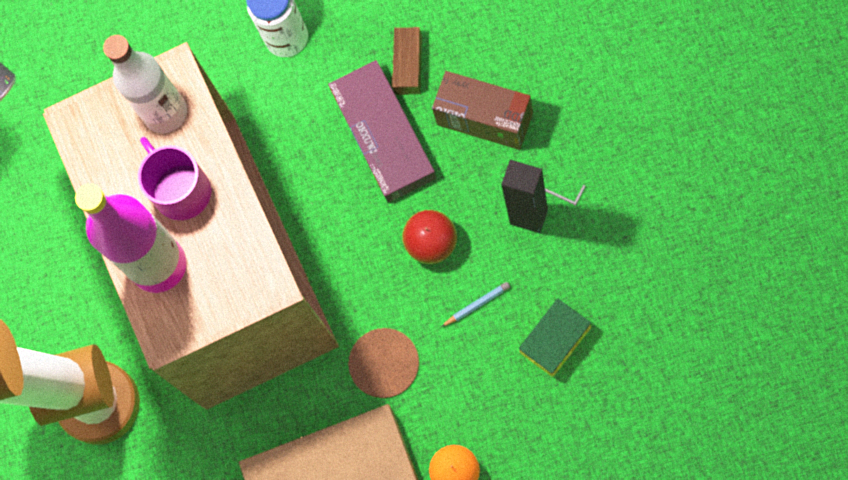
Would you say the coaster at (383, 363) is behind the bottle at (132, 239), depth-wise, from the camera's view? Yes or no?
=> yes
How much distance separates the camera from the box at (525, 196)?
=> From the look of it, the box at (525, 196) is 2.3 metres from the camera.
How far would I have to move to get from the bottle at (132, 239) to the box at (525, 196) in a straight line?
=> Going straight from the bottle at (132, 239) to the box at (525, 196) covers 0.6 metres.
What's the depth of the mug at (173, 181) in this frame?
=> The image puts the mug at (173, 181) at a depth of 2.2 metres.
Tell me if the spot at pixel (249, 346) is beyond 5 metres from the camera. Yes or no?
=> no
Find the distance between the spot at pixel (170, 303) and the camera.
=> In camera coordinates, the spot at pixel (170, 303) has a depth of 2.2 metres.
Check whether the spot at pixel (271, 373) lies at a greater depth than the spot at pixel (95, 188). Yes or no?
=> yes
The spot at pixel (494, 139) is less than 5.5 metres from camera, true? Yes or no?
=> yes
